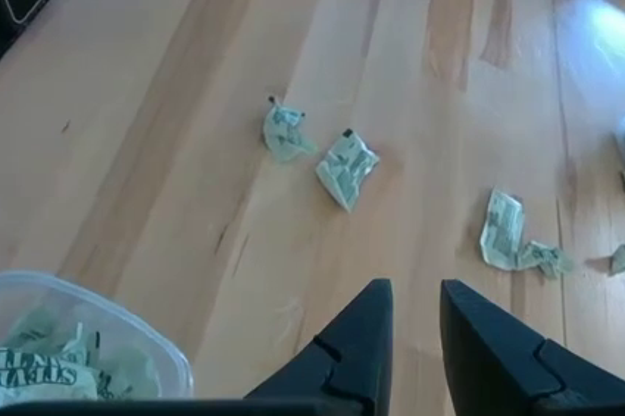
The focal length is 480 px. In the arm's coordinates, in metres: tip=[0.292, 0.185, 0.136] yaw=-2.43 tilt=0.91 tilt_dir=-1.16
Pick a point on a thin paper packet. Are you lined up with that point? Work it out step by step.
Thin paper packet: pixel (343, 169)
Where the gripper would land if lowered vertically: (295, 399)
Gap right in the picture ≈ 0.017 m
Gap up in the picture ≈ 0.136 m
Picture right, in the arm's axes = (cos(yaw), sin(yaw)) = (cos(-2.43), sin(-2.43)) = (-0.757, -0.653)
Picture up, in the arm's axes = (-sin(yaw), cos(yaw)) = (0.653, -0.757)
Move = gap right · picture right + gap up · picture up = 0.017 · (-0.757, -0.653) + 0.136 · (0.653, -0.757) = (0.076, -0.114) m
Goal = tip + move = (0.292, 0.185) + (0.076, -0.114) = (0.368, 0.071) m
Distance to move = √(0.076² + (-0.114)²) = 0.137 m
Lined up (within 0.02 m)? 0.137 ≥ 0.02, so no
